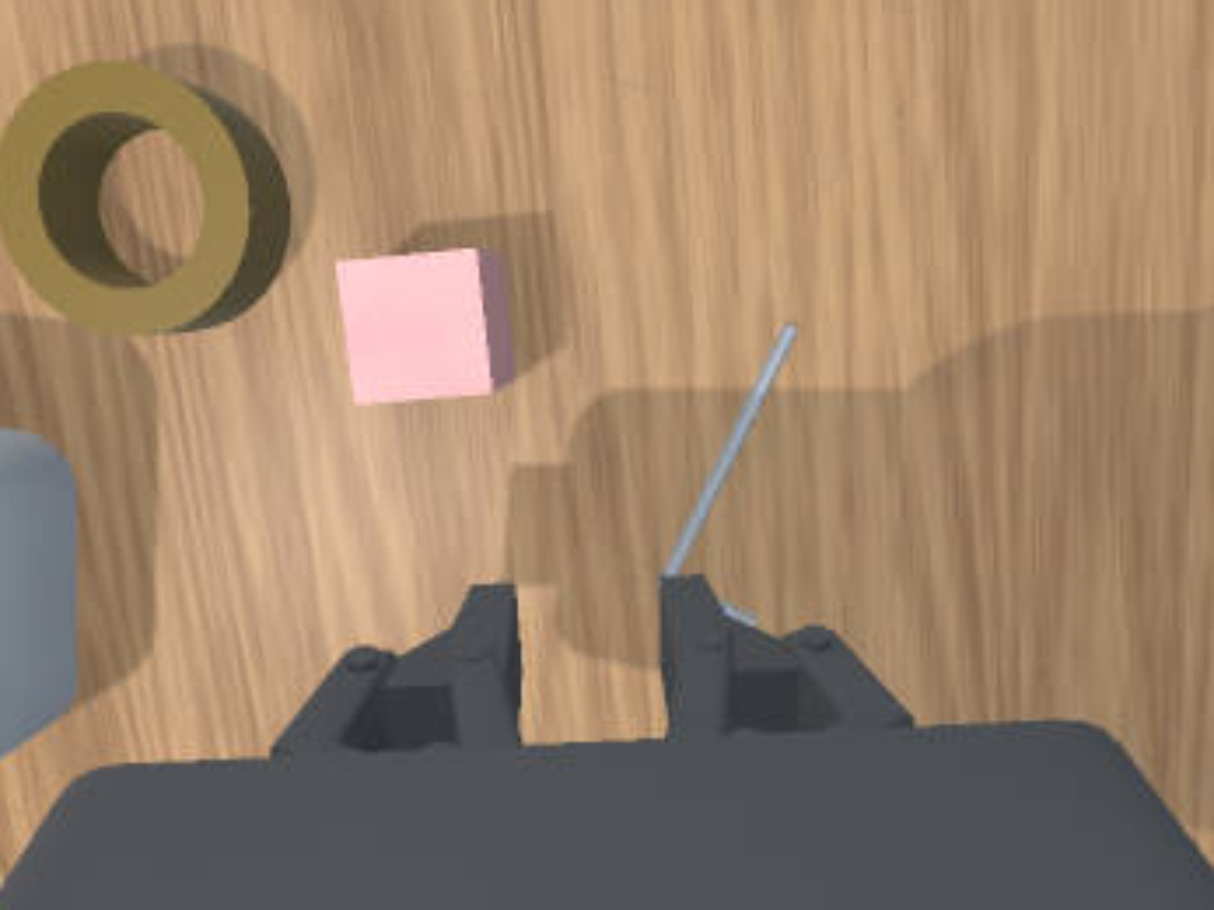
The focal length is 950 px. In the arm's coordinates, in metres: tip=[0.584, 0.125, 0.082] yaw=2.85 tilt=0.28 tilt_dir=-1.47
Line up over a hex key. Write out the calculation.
Hex key: pixel (725, 463)
Where the gripper would land: (609, 552)
Error right in the picture: about 0.025 m
Error up in the picture: about 0.019 m
Picture right, in the arm's axes = (cos(yaw), sin(yaw)) = (cos(2.85), sin(2.85)) = (-0.958, 0.287)
Picture up, in the arm's axes = (-sin(yaw), cos(yaw)) = (-0.287, -0.958)
Move = error right * picture right + error up * picture up = 0.025 * (-0.958, 0.287) + 0.019 * (-0.287, -0.958) = (-0.029, -0.011) m
Goal = tip + move = (0.584, 0.125) + (-0.029, -0.011) = (0.555, 0.114) m
Length of the move = sqrt((-0.029)^2 + (-0.011)^2) = 0.031 m
Already lined up (within 0.02 m)? 0.031 >= 0.02, so no
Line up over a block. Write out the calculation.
Block: pixel (428, 323)
Where the gripper would land: (609, 552)
Error right in the picture: about -0.029 m
Error up in the picture: about 0.050 m
Picture right, in the arm's axes = (cos(yaw), sin(yaw)) = (cos(2.85), sin(2.85)) = (-0.958, 0.287)
Picture up, in the arm's axes = (-sin(yaw), cos(yaw)) = (-0.287, -0.958)
Move = error right * picture right + error up * picture up = -0.029 * (-0.958, 0.287) + 0.050 * (-0.287, -0.958) = (0.013, -0.056) m
Goal = tip + move = (0.584, 0.125) + (0.013, -0.056) = (0.597, 0.069) m
Length of the move = sqrt(0.013^2 + (-0.056)^2) = 0.057 m
Already lined up (within 0.02 m)? 0.057 >= 0.02, so no
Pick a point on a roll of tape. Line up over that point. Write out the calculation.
Roll of tape: pixel (68, 187)
Where the gripper would land: (609, 552)
Error right in the picture: about -0.103 m
Error up in the picture: about 0.078 m
Picture right, in the arm's axes = (cos(yaw), sin(yaw)) = (cos(2.85), sin(2.85)) = (-0.958, 0.287)
Picture up, in the arm's axes = (-sin(yaw), cos(yaw)) = (-0.287, -0.958)
Move = error right * picture right + error up * picture up = -0.103 * (-0.958, 0.287) + 0.078 * (-0.287, -0.958) = (0.076, -0.104) m
Goal = tip + move = (0.584, 0.125) + (0.076, -0.104) = (0.660, 0.021) m
Length of the move = sqrt(0.076^2 + (-0.104)^2) = 0.129 m
Already lined up (within 0.02 m)? 0.129 >= 0.02, so no
